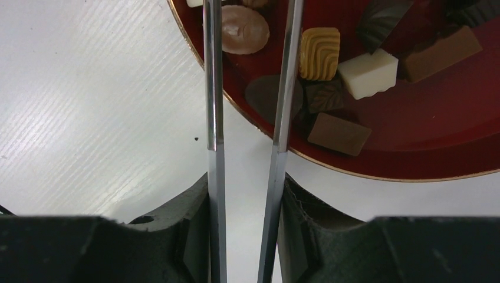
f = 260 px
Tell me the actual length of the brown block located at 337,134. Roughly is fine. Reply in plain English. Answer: Roughly 4 cm at its longest.
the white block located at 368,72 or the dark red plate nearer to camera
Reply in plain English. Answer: The white block is closer.
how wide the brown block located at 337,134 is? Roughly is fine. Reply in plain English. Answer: My estimate is 2 cm.
